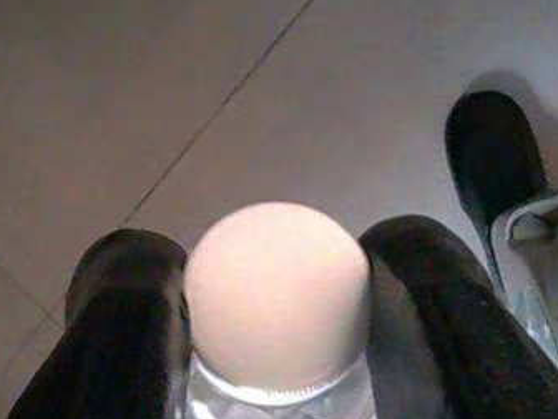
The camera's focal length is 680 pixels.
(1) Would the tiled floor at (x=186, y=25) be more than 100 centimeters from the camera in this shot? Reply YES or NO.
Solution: NO
